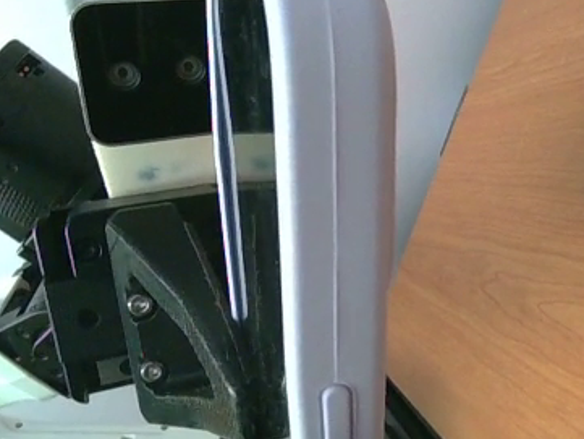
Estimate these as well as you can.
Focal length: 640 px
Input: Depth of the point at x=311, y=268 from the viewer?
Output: About 7 centimeters.
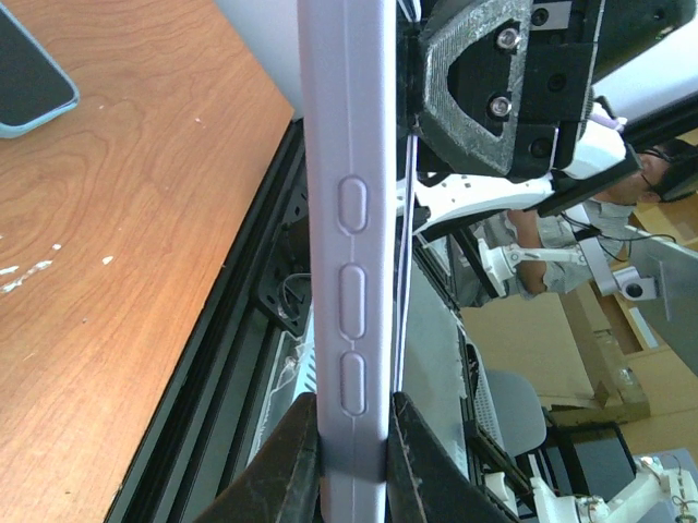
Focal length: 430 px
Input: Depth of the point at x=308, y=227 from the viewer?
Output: About 45 centimeters.
